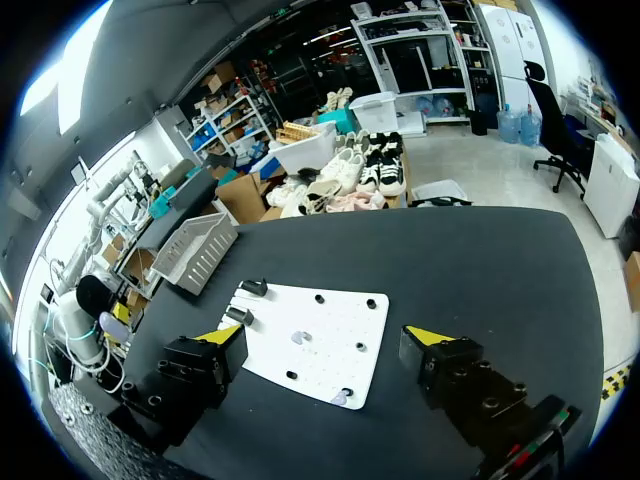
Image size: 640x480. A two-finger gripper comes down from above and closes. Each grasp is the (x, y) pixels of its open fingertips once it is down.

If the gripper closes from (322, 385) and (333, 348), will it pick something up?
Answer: No

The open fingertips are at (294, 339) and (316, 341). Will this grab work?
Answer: Yes

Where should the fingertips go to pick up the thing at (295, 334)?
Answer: [[287, 344], [323, 339]]

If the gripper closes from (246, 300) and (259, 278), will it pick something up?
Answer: Yes

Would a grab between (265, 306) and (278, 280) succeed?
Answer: No

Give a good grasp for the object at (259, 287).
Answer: [[248, 303], [262, 276]]

